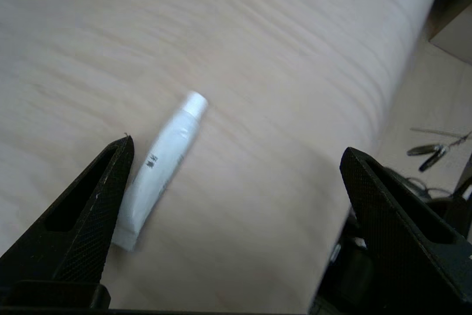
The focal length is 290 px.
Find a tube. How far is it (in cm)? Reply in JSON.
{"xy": [162, 166], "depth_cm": 12.2}
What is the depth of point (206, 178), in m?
0.13
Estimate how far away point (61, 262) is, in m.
0.07
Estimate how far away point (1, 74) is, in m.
0.13
